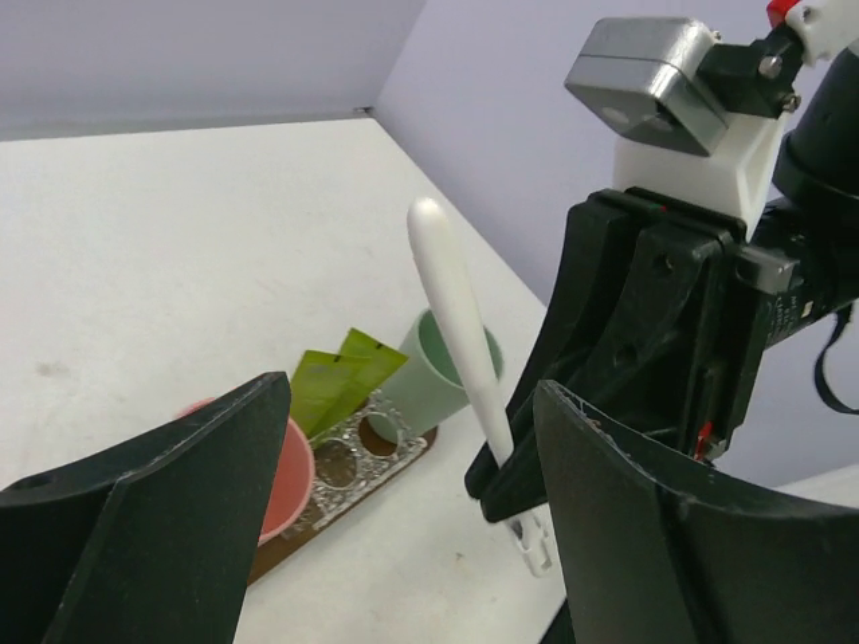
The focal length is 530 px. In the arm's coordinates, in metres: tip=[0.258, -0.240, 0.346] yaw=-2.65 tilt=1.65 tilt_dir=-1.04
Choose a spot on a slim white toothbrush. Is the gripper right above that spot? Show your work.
Slim white toothbrush: pixel (439, 260)
Going straight down, the gripper lands at: (187, 642)
Gap right in the image ≈ -0.007 m (measured in the arm's xy plane; from this camera angle, the point appears right of the landing spot)
Gap up in the image ≈ 0.022 m
Image right, in the arm's axes = (cos(yaw), sin(yaw)) = (cos(-2.65), sin(-2.65)) = (-0.882, -0.472)
Image up, in the arm's axes = (-sin(yaw), cos(yaw)) = (0.472, -0.882)
Move = gap right × image right + gap up × image up = -0.007 × (-0.882, -0.472) + 0.022 × (0.472, -0.882) = (0.017, -0.016) m
Target = tip + move = (0.258, -0.240) + (0.017, -0.016) = (0.275, -0.256) m
Distance to move = √(0.017² + (-0.016)²) = 0.023 m
Lined up (within 0.02 m)? 0.023 ≥ 0.02, so no
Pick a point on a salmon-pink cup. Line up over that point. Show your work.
Salmon-pink cup: pixel (297, 468)
Going straight down, the gripper lands at: (187, 642)
Gap right in the image ≈ 0.019 m
Gap up in the image ≈ 0.071 m
Image right, in the arm's axes = (cos(yaw), sin(yaw)) = (cos(-2.65), sin(-2.65)) = (-0.882, -0.472)
Image up, in the arm's axes = (-sin(yaw), cos(yaw)) = (0.472, -0.882)
Move = gap right × image right + gap up × image up = 0.019 × (-0.882, -0.472) + 0.071 × (0.472, -0.882) = (0.017, -0.072) m
Target = tip + move = (0.258, -0.240) + (0.017, -0.072) = (0.275, -0.312) m
Distance to move = √(0.017² + (-0.072)²) = 0.074 m
Already lined up (within 0.02 m)? 0.074 ≥ 0.02, so no
